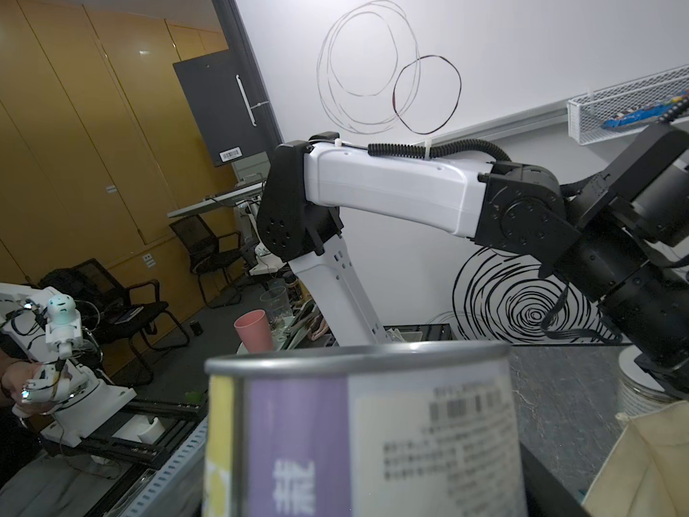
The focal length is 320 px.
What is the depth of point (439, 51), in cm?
53.9
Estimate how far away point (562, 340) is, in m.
0.68
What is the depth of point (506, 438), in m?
0.07
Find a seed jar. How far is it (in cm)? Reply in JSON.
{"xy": [366, 458], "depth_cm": 5.6}
